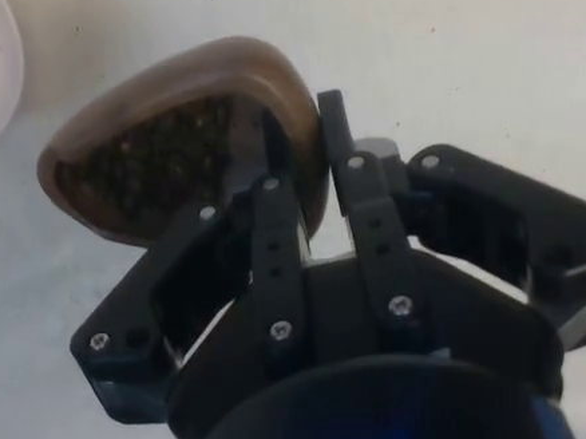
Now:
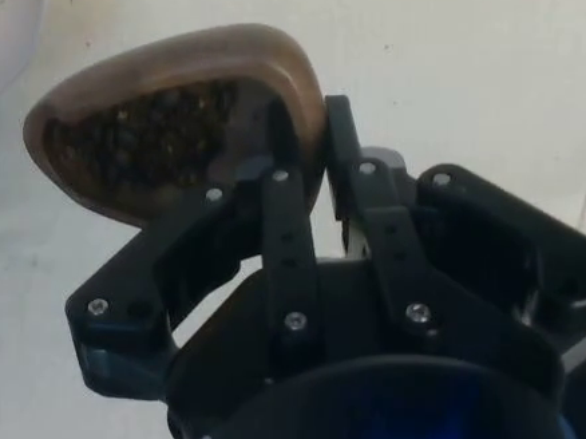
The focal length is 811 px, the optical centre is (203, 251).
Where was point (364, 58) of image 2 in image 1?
[409, 46]
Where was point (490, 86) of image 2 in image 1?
[572, 56]
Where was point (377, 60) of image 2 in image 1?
[425, 47]
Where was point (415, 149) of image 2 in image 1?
[493, 136]
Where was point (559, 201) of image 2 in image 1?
out of view
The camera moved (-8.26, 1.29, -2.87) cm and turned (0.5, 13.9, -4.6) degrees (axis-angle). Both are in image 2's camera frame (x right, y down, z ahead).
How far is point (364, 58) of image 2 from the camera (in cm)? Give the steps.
In image 1: (409, 46)
Lens distortion: small
Without the rotation = (409, 46) rotated by (-0.5, -13.9, 4.6) degrees = (223, 69)
Parallax in x = 223 - 364 = -141 px
Pixels from centre = 223 - 203 = 20 px
Depth = (focal length * move right - pixels from centre * move ahead) / parallax = (811 * (-8.26) - 20 * (-2.87)) / (-141) = (-6698.86 - (-57.4)) / (-141) = -6641.46 / (-141) = 47.1 cm
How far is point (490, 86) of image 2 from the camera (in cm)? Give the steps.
In image 1: (572, 56)
Lens distortion: small
Without the rotation = (572, 56) rotated by (-0.5, -13.9, 4.6) degrees = (367, 98)
Parallax in x = 367 - 490 = -123 px
Pixels from centre = 367 - 203 = 164 px
Depth = (focal length * move right - pixels from centre * move ahead) / parallax = (811 * (-8.26) - 164 * (-2.87)) / (-123) = (-6698.86 - (-470.68)) / (-123) = -6228.18 / (-123) = 50.6 cm
